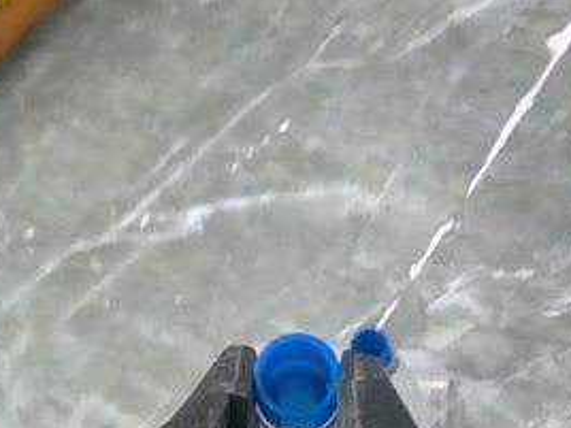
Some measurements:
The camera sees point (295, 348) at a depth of 14 centimeters.
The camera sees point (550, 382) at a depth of 35 centimeters.
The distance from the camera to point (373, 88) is 44 centimeters.
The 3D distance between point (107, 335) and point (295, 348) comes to 31 centimeters.
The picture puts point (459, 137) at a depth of 42 centimeters.
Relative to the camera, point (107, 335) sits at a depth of 44 centimeters.
